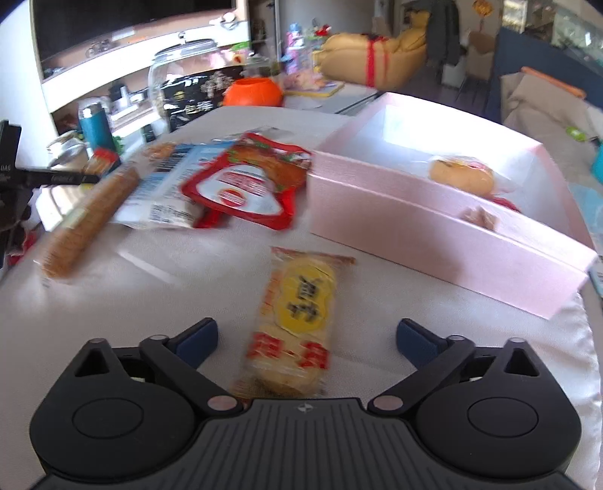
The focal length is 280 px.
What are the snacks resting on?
A table with a whitish cover
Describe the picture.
A black gripper is in front of a small yellow and red snack packet on a pale-covered table, with other snack packages and an open pink box nearby and a cluttered room behind.
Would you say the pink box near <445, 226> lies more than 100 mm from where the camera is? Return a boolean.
true
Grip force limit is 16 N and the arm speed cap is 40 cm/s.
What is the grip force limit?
The grip force limit is 16 N.
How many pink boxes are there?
One
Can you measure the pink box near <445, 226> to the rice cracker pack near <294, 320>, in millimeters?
about 99 mm
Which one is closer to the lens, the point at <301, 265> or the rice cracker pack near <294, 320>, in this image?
the rice cracker pack near <294, 320>
